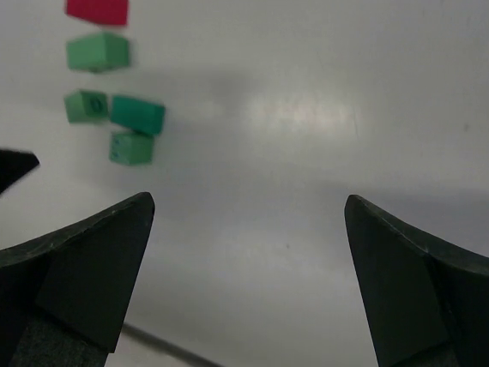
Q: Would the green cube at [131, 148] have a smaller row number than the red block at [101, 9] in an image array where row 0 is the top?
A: no
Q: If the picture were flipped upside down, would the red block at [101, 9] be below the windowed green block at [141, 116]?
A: yes
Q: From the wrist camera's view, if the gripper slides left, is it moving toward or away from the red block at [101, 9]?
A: toward
